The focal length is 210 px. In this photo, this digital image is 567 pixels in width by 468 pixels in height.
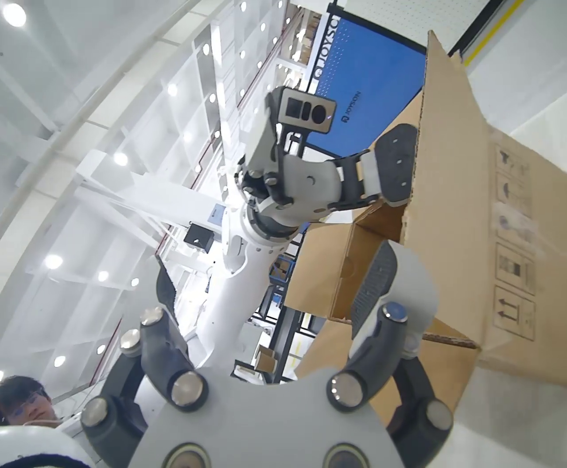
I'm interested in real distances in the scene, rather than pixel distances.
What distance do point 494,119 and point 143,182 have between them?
4.037 meters

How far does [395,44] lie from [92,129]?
3.699 m

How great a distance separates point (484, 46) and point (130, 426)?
92.93 inches

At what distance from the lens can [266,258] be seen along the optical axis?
28.0cm

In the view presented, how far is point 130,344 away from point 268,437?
0.056 meters

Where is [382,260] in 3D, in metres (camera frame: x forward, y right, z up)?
(0.092, 0.047, -0.012)

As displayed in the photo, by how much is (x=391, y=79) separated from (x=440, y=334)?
7.964 ft

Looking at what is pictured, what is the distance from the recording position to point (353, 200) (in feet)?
0.603

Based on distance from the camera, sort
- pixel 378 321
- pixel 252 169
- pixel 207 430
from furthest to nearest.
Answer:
pixel 252 169 > pixel 378 321 > pixel 207 430

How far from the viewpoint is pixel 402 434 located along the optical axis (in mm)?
64

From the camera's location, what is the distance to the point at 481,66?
4.116ft

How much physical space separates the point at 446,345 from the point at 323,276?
309 millimetres

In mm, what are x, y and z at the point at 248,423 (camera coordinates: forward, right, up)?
(53, -7, -47)

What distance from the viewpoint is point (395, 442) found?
6.3 cm

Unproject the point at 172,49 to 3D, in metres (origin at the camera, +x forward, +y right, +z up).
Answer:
(3.148, -1.603, 2.913)

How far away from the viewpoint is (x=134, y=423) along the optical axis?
0.063 metres

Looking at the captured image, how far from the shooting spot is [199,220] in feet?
10.930

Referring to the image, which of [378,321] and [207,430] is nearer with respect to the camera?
[207,430]

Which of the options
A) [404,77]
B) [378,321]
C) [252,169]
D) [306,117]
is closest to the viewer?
[378,321]

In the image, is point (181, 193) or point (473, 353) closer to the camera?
point (473, 353)

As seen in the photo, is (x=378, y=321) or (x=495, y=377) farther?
(x=495, y=377)

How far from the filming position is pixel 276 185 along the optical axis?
0.154m

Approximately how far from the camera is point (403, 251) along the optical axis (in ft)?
0.293
